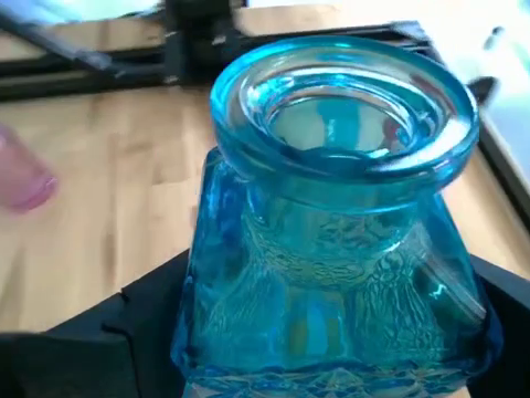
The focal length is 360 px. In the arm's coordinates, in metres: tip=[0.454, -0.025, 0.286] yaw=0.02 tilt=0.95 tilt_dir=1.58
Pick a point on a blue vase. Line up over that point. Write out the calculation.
Blue vase: pixel (334, 275)
Where the gripper would land: (318, 259)
Offset right in the picture ≈ 0.000 m
Offset up in the picture ≈ -0.018 m
Picture right, in the arm's axes = (cos(yaw), sin(yaw)) = (cos(0.02), sin(0.02)) = (1.000, 0.020)
Picture up, in the arm's axes = (-sin(yaw), cos(yaw)) = (-0.020, 1.000)
Move = offset right × picture right + offset up × picture up = 0.000 × (1.000, 0.020) + (-0.018) × (-0.020, 1.000) = (0.000, -0.018) m
New position = tip + move = (0.454, -0.025) + (0.000, -0.018) = (0.454, -0.043) m
Distance to move = √(0.000² + (-0.018)²) = 0.018 m
Lined up to begin with (within 0.02 m)? 0.018 < 0.02, so yes
